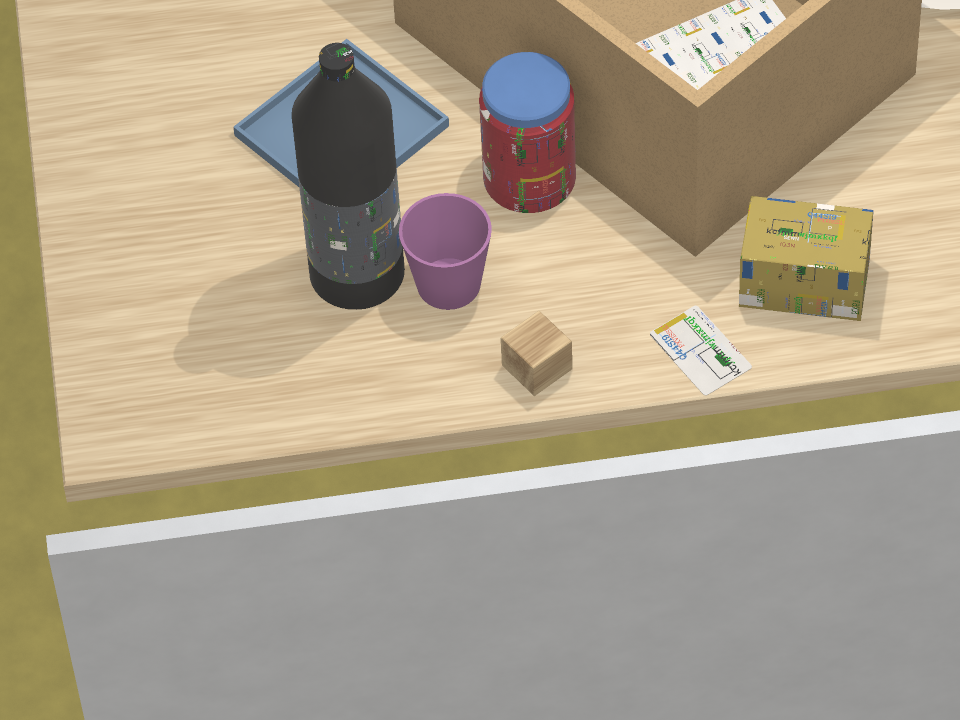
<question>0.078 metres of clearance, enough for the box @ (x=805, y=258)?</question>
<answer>nope</answer>
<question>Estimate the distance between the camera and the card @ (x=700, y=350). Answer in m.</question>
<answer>3.70 metres</answer>
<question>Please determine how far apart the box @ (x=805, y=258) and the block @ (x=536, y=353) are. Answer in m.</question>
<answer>0.26 metres</answer>
